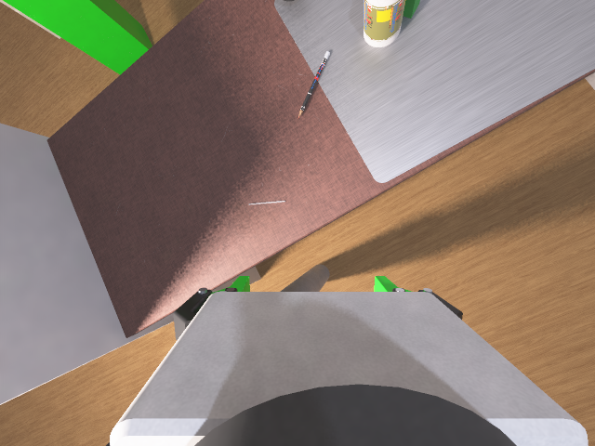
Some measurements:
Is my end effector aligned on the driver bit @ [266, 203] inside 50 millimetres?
No.
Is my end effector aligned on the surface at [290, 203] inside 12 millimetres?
No.
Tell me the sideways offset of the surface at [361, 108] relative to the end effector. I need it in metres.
Right: 0.101 metres.
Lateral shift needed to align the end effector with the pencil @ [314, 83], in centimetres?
Right: 2.2 centimetres.
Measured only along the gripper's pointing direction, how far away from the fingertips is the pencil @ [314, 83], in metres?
Approx. 0.334 metres.
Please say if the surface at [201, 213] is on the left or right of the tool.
Left.
